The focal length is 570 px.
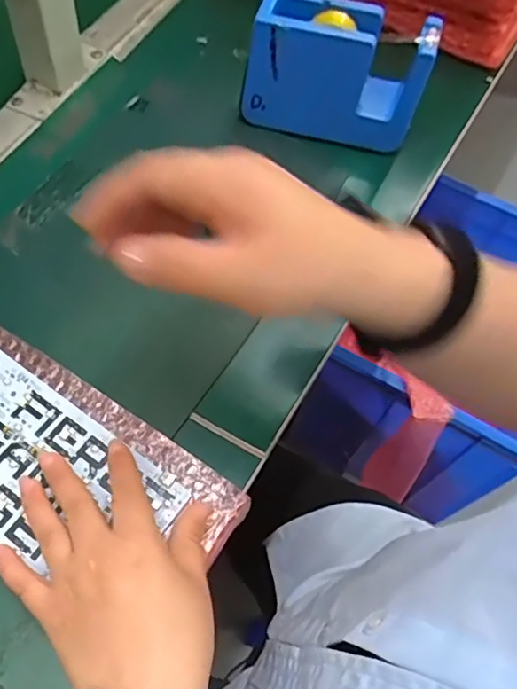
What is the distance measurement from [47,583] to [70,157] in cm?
33.9

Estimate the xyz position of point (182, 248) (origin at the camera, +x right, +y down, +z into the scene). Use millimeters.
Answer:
(-34, -38, 246)

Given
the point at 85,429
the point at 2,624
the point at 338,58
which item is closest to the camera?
the point at 2,624

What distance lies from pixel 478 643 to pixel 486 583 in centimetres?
2.4

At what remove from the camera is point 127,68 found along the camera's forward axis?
0.544m

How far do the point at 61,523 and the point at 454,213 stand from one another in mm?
972

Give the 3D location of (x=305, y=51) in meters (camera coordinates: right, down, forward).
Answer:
(0.028, -0.205, 0.459)

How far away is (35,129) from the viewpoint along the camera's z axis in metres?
0.483

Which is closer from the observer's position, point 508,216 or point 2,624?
point 2,624

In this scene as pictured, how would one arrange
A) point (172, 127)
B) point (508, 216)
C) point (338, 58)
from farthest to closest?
point (508, 216), point (172, 127), point (338, 58)

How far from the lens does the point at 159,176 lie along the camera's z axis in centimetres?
25.4

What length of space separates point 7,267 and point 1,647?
0.261 metres

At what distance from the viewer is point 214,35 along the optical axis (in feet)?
1.861

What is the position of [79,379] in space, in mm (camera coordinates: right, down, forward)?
(-117, 24, 355)

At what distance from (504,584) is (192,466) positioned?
178mm

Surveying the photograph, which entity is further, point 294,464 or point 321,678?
point 294,464

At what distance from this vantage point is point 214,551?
31.4cm

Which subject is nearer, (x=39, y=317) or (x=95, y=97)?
(x=39, y=317)

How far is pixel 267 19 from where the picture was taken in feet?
1.470

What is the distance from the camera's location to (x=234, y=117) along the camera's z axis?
0.513 meters

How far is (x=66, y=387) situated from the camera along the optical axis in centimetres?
35.1

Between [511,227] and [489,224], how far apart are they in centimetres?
3.3

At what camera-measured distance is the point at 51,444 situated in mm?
330
